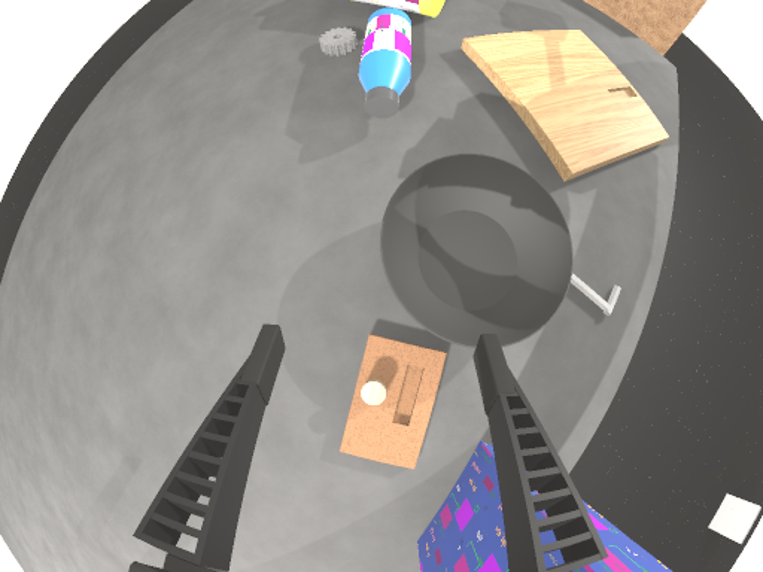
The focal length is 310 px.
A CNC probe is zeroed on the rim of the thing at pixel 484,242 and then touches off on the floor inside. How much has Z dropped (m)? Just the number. 0.04
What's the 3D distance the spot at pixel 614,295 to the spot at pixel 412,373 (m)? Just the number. 0.19
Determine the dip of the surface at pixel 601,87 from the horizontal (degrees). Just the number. 1
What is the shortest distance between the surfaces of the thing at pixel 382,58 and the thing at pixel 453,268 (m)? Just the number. 0.07
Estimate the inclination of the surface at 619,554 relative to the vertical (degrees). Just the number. 0
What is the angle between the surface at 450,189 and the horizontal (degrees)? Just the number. 49
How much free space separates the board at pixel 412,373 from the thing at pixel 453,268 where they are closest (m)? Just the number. 0.02
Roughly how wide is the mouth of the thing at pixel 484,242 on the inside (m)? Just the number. 0.14
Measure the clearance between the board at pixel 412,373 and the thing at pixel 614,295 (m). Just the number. 0.12
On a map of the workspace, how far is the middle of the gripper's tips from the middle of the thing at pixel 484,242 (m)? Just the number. 0.09
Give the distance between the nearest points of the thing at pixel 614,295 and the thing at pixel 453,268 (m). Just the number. 0.02
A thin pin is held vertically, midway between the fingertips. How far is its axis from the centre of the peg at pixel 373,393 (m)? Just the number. 0.04
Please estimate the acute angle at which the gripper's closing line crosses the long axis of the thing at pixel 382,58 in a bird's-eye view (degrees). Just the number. 89
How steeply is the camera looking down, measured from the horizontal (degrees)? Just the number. 81
